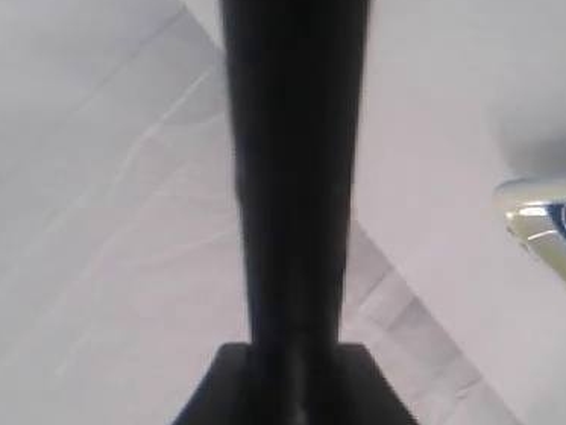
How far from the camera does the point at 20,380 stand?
0.627m

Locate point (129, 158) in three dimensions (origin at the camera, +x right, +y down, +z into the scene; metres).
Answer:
(-0.123, -0.043, 0.596)

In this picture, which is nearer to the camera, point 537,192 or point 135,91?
point 537,192

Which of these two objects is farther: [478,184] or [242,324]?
[242,324]

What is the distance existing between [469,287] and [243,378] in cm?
40.1

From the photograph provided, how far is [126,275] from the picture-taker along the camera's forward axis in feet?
2.096

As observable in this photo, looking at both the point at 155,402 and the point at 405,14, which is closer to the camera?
the point at 405,14

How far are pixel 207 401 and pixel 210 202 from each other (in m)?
0.560

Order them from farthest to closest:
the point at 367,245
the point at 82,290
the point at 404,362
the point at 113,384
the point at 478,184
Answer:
the point at 404,362, the point at 367,245, the point at 113,384, the point at 82,290, the point at 478,184

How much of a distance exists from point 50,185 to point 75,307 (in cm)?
11.3

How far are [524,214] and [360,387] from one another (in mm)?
165

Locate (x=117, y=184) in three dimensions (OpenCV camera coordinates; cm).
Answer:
(-13.3, -2.3, 60.0)

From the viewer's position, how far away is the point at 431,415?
0.942m

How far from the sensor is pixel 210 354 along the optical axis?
722 millimetres

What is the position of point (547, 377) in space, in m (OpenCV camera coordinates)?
(0.184, 0.115, 0.525)

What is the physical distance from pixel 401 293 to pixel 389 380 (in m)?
0.119

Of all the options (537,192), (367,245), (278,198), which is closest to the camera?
(278,198)

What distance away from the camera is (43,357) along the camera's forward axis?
2.061ft

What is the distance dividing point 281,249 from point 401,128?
0.245 m

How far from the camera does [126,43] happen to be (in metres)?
0.557

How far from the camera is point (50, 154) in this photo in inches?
22.14

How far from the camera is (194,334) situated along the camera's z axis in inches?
27.66

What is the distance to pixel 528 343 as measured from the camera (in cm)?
48.3
